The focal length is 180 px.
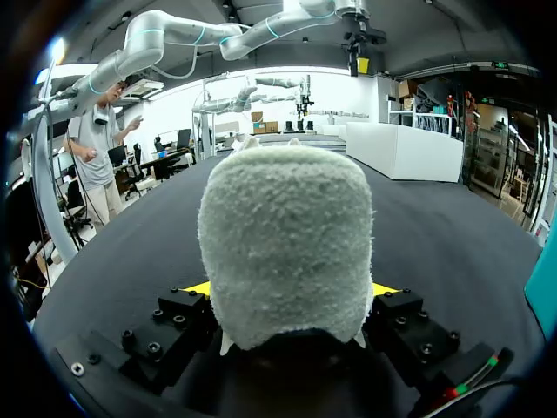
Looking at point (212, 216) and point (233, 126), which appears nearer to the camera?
point (212, 216)

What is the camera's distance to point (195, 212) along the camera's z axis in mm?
275

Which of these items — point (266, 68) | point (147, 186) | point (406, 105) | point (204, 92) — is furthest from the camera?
point (266, 68)

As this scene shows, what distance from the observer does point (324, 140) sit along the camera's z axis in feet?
4.666

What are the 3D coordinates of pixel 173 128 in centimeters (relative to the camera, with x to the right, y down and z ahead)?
(-336.9, -245.6, 400.6)

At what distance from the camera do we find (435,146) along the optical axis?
358 millimetres

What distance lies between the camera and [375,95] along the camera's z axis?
380.8cm

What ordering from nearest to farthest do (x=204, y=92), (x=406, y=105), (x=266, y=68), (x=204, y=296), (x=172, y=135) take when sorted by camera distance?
1. (x=204, y=296)
2. (x=204, y=92)
3. (x=406, y=105)
4. (x=266, y=68)
5. (x=172, y=135)

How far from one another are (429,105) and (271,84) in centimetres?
315.3

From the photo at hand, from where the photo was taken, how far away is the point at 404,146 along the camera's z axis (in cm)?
36.4

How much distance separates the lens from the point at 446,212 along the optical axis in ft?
0.813

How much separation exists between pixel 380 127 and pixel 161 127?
230.35 inches

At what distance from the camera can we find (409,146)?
36.3cm

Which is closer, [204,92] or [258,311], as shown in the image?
[258,311]

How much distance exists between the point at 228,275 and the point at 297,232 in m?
0.028

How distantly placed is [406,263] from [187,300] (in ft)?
0.615

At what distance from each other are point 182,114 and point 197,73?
1256mm

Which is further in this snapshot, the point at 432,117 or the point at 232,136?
the point at 232,136

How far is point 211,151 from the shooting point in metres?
1.979

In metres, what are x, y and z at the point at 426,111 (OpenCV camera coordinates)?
(2.675, -2.057, 2.460)

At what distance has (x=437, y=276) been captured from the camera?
0.131 meters

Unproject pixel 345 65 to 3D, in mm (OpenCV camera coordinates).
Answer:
(1441, -3938, 3497)

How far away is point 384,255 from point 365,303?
0.127m
